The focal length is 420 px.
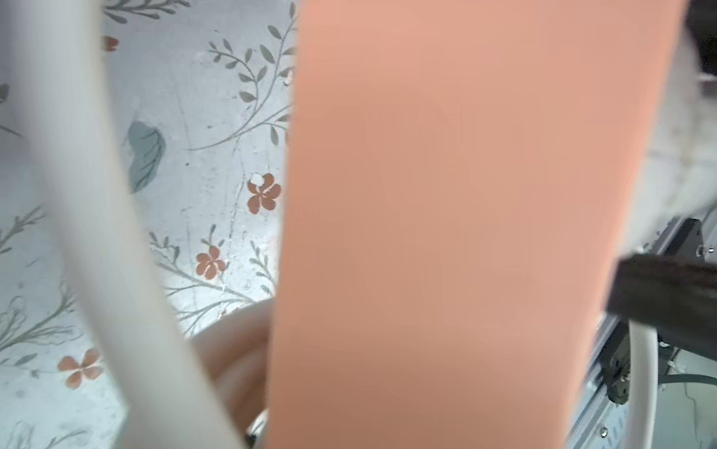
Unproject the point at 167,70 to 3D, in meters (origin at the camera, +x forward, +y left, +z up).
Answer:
(0.151, 0.068, 0.051)

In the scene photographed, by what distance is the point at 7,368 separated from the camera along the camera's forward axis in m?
0.144

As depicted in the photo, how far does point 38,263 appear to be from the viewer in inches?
5.61

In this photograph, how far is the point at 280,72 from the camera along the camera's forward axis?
0.170 m

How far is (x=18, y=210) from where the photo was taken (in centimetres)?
13.7

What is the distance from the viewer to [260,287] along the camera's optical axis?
18.2 centimetres

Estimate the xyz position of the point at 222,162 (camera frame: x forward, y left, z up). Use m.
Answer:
(0.166, 0.053, 0.023)

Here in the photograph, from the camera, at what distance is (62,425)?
15.5 cm

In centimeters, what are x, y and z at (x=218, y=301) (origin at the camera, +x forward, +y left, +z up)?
(17.5, 5.8, -3.0)

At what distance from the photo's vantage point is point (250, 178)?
0.172m

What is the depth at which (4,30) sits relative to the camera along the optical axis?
0.128 m

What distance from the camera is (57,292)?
0.481 ft
